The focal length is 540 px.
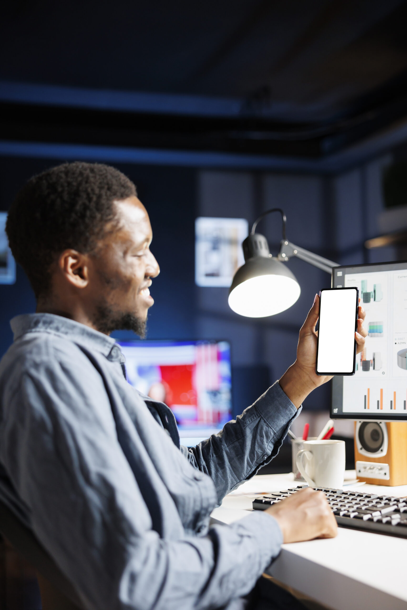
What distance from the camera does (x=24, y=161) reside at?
12.5ft

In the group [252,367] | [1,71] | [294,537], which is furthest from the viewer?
[252,367]

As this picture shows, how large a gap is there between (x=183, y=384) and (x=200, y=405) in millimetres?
174

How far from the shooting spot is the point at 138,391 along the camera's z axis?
1.01 meters

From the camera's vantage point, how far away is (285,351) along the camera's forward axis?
166 inches

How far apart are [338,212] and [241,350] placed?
139 cm

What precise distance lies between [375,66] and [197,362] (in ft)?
6.97

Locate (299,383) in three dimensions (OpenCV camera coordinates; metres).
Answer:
(0.21, 0.18, 1.22)

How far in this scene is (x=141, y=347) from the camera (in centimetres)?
356

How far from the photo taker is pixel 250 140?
153 inches

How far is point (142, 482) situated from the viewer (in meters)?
0.74

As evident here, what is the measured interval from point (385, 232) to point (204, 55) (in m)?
1.48

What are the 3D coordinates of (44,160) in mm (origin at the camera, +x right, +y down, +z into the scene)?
(-1123, -1017, 3842)

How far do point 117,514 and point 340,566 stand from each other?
12.8 inches

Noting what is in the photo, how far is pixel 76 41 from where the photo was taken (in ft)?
9.37

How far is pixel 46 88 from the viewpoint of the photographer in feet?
11.1

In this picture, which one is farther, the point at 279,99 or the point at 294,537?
the point at 279,99

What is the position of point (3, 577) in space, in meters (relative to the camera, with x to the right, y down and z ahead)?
(-0.86, 1.18, 2.34)

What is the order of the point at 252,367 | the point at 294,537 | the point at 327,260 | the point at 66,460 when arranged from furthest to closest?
the point at 252,367, the point at 327,260, the point at 294,537, the point at 66,460

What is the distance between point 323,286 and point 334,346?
10.6 feet

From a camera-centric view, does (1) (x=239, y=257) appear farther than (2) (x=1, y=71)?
Yes

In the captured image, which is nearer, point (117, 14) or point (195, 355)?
point (117, 14)

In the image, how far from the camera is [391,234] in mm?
3217
